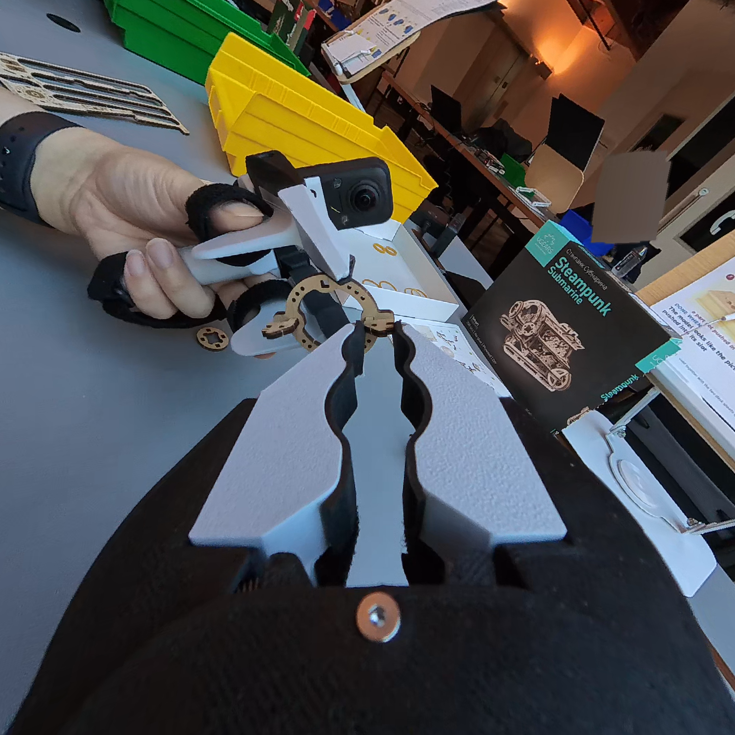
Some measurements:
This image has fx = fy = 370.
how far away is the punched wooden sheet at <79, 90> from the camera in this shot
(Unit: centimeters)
40.2 centimeters
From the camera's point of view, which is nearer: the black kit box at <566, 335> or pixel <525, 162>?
the black kit box at <566, 335>
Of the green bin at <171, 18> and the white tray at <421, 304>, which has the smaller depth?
the white tray
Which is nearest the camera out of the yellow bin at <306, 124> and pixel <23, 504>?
pixel <23, 504>
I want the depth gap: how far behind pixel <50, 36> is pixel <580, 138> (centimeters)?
122.6 centimeters
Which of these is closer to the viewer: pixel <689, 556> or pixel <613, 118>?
pixel <689, 556>
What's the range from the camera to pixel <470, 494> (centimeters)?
7.1 centimeters
